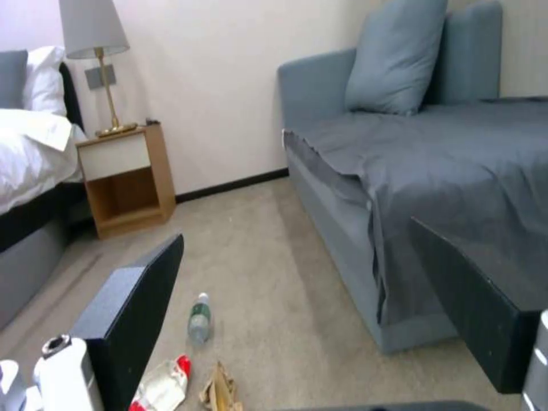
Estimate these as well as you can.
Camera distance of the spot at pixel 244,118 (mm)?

1942 millimeters

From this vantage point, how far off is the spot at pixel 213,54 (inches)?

72.3 inches

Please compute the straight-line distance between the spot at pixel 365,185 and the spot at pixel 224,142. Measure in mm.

1546 millimeters

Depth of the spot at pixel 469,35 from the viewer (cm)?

106.3 centimeters

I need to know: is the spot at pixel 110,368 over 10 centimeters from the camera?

No

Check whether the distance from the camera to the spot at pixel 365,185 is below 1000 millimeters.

Yes

